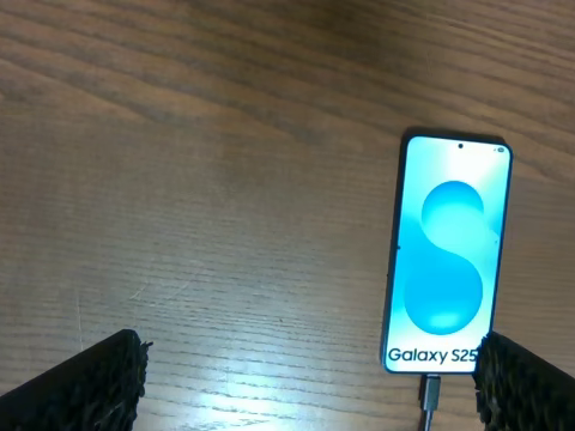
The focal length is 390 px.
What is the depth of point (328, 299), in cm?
25.4
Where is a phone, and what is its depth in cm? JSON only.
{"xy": [453, 180], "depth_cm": 25.2}
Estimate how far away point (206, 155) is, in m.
0.23
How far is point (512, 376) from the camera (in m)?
0.08
